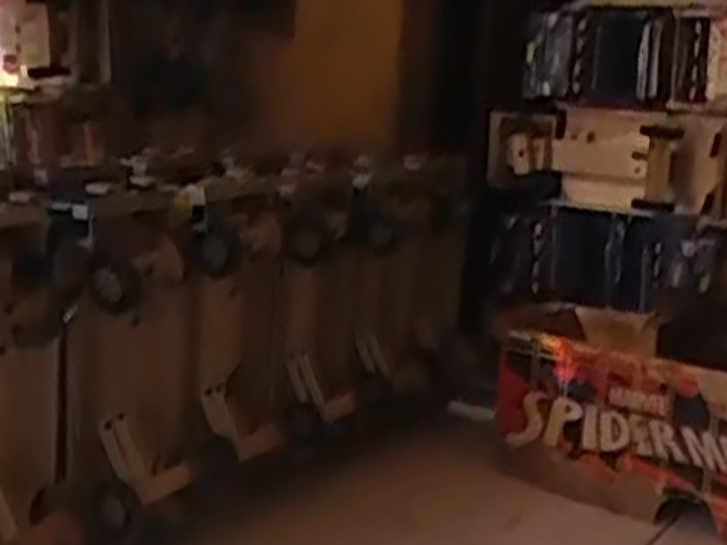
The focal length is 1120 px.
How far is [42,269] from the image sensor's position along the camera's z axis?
2.676 ft

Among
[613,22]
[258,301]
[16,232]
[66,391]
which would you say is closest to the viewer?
[16,232]

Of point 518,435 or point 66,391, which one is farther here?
point 518,435

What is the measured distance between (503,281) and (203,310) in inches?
20.28

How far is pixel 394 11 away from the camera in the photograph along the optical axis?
1.463 m

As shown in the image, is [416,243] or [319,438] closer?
[319,438]

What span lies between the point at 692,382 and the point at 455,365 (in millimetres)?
368

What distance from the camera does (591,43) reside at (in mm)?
1332

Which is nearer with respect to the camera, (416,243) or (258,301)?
(258,301)

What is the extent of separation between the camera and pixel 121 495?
3.057 feet

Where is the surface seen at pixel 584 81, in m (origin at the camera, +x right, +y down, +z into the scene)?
(0.267, -0.231, 1.336)

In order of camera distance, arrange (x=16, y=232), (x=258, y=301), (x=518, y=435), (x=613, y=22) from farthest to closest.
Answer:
1. (x=613, y=22)
2. (x=518, y=435)
3. (x=258, y=301)
4. (x=16, y=232)

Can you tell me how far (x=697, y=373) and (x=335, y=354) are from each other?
0.378 m

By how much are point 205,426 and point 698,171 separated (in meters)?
0.650

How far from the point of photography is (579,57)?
1.337 meters

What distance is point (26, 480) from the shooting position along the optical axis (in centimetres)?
98.1

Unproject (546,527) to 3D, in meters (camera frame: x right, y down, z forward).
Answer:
(0.184, 0.258, 1.120)

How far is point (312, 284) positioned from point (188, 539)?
29.0cm

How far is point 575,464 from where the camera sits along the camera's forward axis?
3.810ft

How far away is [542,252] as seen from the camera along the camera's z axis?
1.375 m

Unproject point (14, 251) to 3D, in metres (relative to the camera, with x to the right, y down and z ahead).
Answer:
(-0.245, -0.015, 0.799)

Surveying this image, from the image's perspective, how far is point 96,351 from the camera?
919mm

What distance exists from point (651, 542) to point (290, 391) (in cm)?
39.3
